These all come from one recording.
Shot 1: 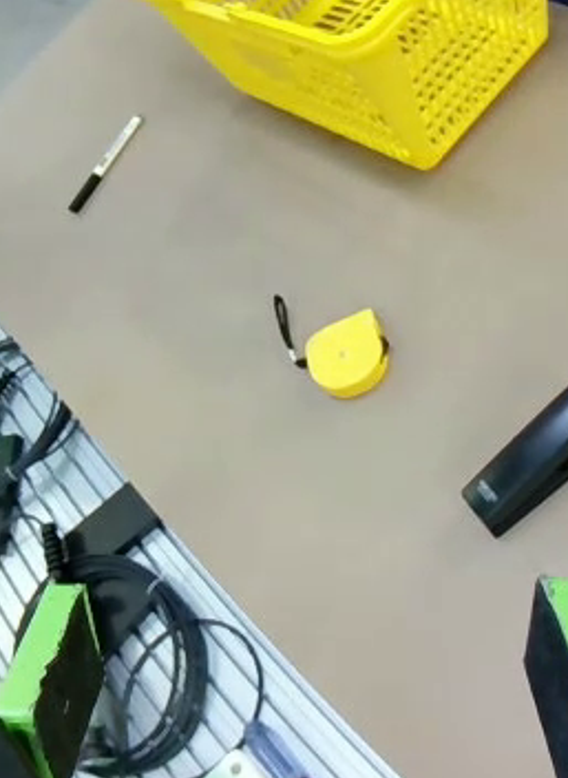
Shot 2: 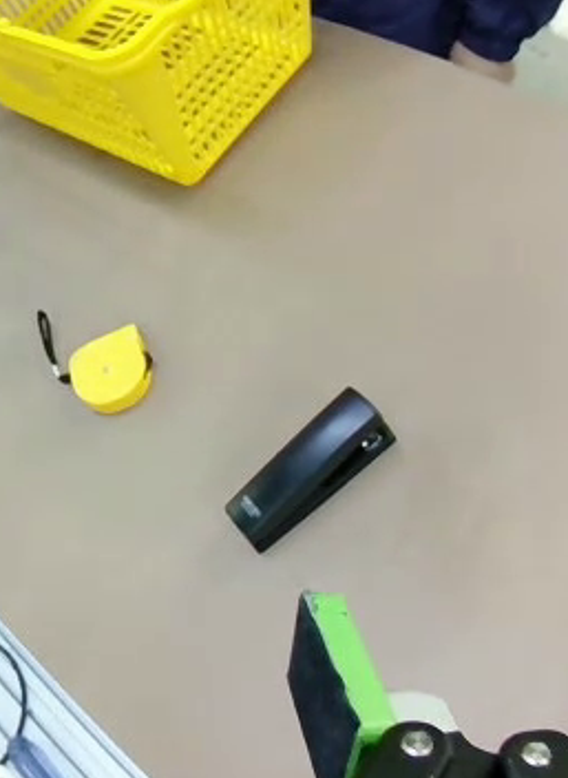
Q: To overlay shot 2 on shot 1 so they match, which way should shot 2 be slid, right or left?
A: right
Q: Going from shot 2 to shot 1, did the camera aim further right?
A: no
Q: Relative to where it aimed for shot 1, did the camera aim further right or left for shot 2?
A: right
